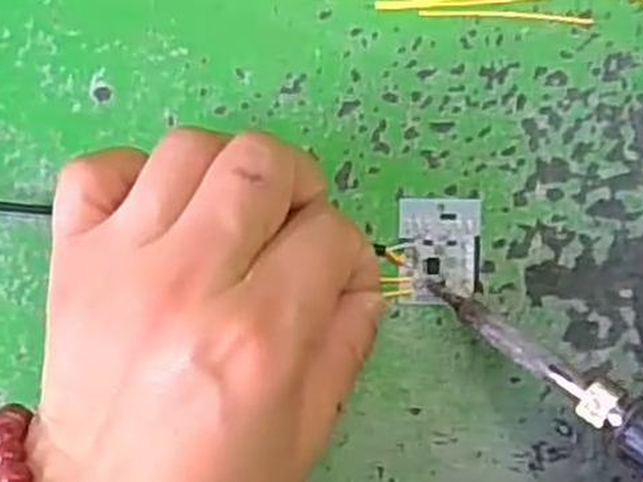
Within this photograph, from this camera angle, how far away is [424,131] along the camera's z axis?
279 millimetres

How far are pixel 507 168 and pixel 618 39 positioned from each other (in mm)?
52

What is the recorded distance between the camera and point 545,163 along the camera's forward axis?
28.2 cm

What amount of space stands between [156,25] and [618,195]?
0.15 m

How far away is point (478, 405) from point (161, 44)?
0.15 metres

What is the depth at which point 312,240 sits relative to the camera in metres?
0.23

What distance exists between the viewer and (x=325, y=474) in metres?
0.28

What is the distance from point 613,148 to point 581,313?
5.2 centimetres

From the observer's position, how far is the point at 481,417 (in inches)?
11.13

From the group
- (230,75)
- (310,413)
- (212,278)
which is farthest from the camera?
(230,75)

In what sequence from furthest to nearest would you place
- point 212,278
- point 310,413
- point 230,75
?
point 230,75, point 310,413, point 212,278

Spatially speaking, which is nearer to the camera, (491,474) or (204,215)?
(204,215)

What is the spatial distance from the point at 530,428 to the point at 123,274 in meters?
0.14

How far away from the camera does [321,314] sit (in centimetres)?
22.8

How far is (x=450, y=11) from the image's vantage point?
27.8 centimetres

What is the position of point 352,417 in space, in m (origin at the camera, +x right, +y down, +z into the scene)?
(0.009, 0.054, 0.280)

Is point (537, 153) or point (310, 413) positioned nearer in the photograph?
point (310, 413)

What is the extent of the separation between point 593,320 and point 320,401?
9.4cm

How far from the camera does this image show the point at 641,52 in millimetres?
283

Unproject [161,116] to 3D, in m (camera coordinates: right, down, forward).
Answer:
(-0.048, -0.037, 0.273)

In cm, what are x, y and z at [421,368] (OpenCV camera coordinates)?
(3.1, 3.9, 28.1)

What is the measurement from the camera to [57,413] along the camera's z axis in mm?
237

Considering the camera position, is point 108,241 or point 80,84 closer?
point 108,241
